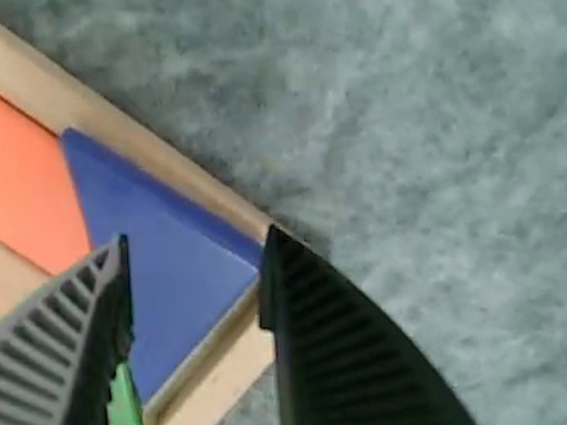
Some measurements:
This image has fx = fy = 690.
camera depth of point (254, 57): 137 mm
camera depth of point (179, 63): 135 mm
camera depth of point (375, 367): 96 mm
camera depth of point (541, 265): 166 mm
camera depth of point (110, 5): 129 mm
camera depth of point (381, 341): 101 mm
